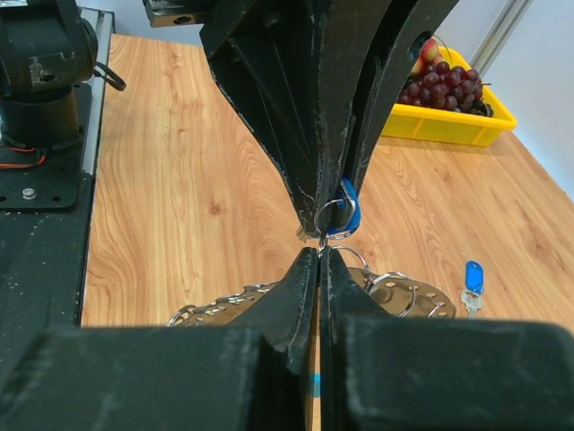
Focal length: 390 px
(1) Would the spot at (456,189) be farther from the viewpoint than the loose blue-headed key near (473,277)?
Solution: Yes
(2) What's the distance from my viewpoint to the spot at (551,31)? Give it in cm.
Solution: Approx. 66.6 centimeters
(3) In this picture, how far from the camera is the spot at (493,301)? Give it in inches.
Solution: Approx. 16.7 inches
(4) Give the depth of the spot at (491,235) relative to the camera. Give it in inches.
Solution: Approx. 19.7 inches
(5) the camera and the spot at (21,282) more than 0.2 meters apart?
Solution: Yes
